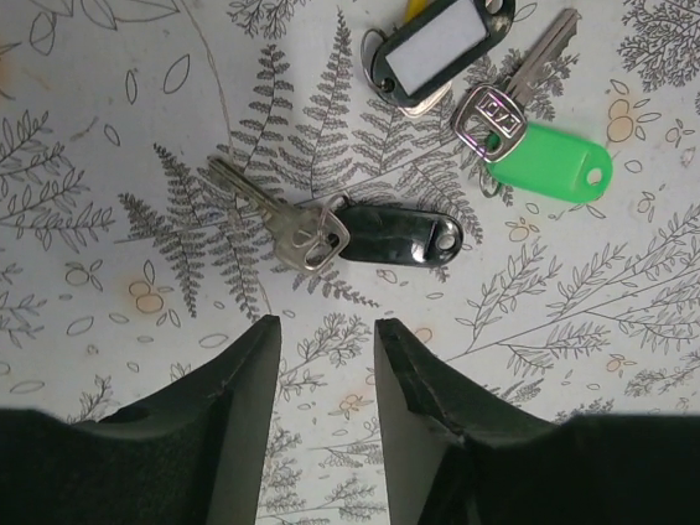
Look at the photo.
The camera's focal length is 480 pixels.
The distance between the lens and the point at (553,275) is 20 cm.
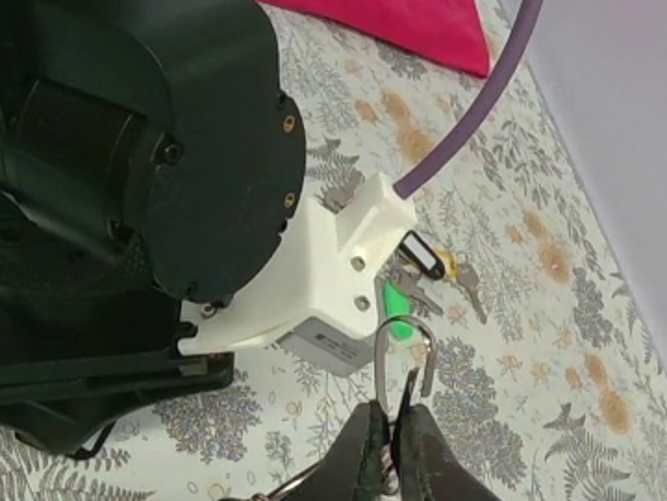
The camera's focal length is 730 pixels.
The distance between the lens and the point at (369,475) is 10 cm.
